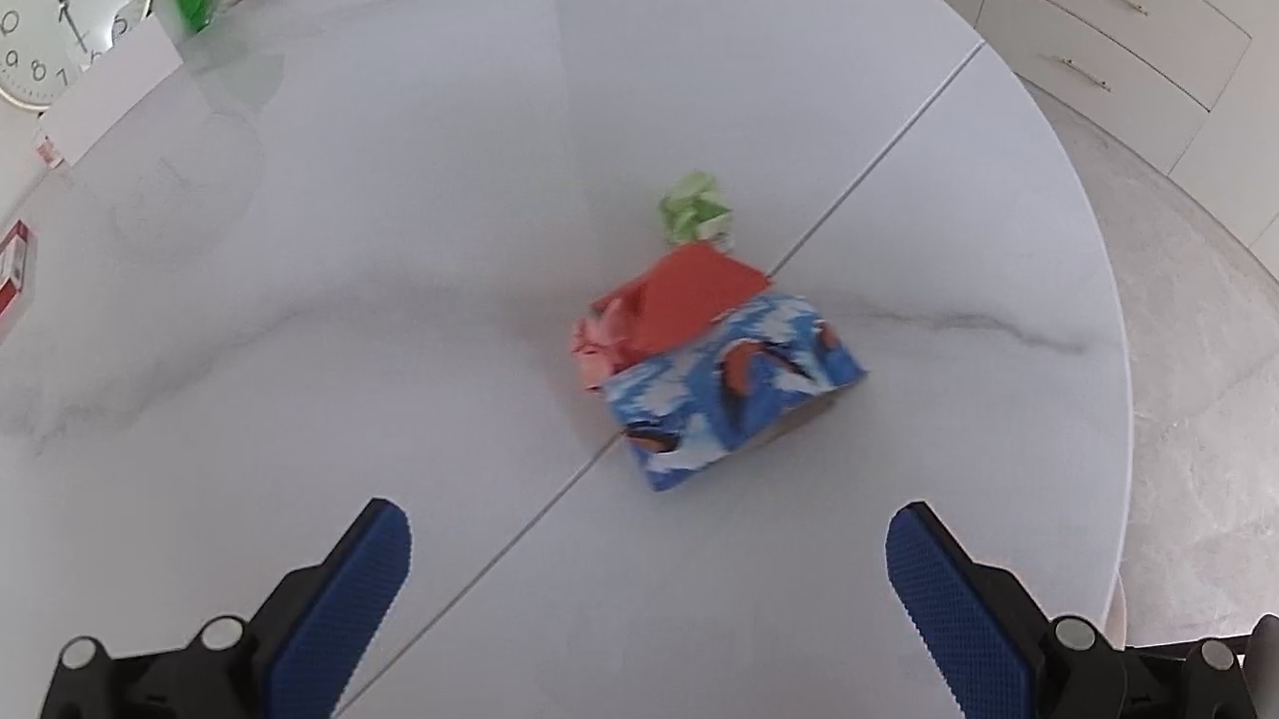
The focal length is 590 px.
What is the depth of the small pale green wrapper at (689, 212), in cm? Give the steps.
True size ≈ 3.1 cm
Opposite edges: (661, 221), (723, 202)
Size in pixels = √((723 − 661)² + (221 − 202)²) = 65 px
Depth = focal length × true size ÷ size in pixels = 590 × 3.1 ÷ 65 = 28.1 cm
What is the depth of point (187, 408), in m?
0.264
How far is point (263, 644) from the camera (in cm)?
6.3
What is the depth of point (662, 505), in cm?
23.2
